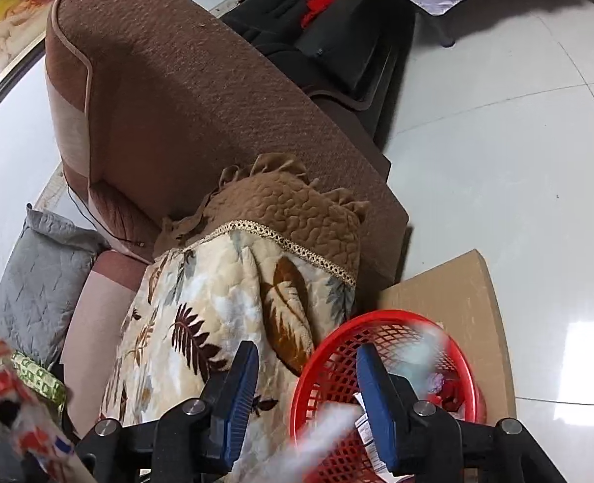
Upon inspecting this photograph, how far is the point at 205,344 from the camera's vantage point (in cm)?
34.2

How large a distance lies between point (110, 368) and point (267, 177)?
0.862m

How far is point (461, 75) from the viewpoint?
88.4cm

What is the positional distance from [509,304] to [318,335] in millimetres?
365

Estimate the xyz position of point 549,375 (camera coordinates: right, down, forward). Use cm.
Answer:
(40.9, 20.4, 32.2)

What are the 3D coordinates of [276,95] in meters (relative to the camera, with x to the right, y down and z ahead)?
(-0.036, -0.253, 0.479)

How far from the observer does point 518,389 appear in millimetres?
351

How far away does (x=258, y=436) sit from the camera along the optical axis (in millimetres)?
334

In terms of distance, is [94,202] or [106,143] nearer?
[106,143]

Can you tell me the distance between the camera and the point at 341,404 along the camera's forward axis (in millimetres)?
327

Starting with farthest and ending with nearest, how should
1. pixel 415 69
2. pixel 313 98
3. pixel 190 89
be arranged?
pixel 415 69 → pixel 313 98 → pixel 190 89

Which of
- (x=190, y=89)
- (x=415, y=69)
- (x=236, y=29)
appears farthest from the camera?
(x=236, y=29)

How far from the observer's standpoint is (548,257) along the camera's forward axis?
421 mm

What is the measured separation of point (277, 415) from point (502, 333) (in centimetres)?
34.2

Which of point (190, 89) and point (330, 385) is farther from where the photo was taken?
point (190, 89)

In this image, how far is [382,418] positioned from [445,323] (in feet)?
1.273

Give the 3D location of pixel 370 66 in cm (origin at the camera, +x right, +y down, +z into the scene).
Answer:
(26.4, -65.3, 95.8)

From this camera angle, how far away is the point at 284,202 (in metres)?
0.418

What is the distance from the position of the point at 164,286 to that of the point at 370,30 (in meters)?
1.192

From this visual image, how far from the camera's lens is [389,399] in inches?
3.10

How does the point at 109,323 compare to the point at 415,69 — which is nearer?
the point at 109,323

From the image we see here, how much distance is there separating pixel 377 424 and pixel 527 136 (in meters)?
0.811

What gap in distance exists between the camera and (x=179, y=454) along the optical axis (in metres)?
0.058
